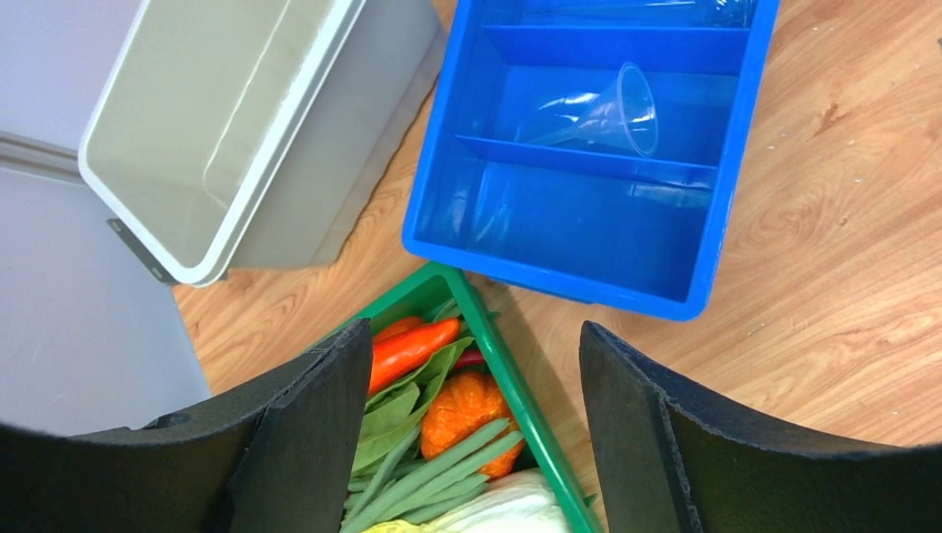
### Going sideways, which direction moves the gripper away from the green crate @ 437,283: right or left?
right

### Seen in the photo, is the green crate @ 437,283 positioned left or right of the blue plastic box @ 587,222?
left

